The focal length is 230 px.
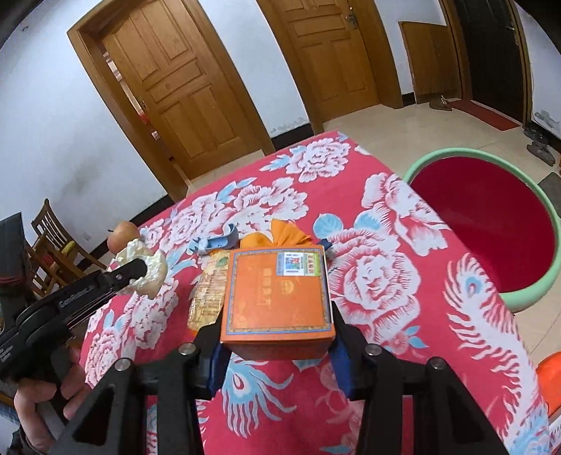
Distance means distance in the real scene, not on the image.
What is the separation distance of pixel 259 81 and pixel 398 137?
1072 mm

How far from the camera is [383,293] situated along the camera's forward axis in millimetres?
162

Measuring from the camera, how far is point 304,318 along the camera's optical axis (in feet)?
0.259

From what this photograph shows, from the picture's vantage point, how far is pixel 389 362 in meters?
0.064

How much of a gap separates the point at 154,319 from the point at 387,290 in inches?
10.14

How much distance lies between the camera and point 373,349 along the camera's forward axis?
0.072 metres

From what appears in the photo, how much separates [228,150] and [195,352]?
208.2 cm

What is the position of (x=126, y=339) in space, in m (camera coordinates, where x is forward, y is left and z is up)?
(0.223, 0.205, -0.142)

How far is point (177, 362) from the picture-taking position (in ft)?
0.207

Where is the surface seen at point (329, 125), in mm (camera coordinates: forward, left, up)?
(1879, -431, 921)

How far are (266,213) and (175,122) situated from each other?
1.947 meters

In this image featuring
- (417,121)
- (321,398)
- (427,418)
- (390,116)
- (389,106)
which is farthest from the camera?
(389,106)

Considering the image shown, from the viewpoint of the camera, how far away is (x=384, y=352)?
7.0 cm

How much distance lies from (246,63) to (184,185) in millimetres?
1227

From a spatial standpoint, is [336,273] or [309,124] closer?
[336,273]

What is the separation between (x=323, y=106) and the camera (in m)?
1.879

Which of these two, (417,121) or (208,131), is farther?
(208,131)

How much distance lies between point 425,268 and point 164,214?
461 millimetres

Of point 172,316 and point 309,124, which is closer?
point 172,316

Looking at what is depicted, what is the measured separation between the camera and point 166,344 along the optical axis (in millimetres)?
198

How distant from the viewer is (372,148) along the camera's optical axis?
54.16 inches

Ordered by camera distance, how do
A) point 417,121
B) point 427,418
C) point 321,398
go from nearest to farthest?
point 427,418
point 321,398
point 417,121

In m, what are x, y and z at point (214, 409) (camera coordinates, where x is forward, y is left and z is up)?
(0.135, 0.054, -0.145)
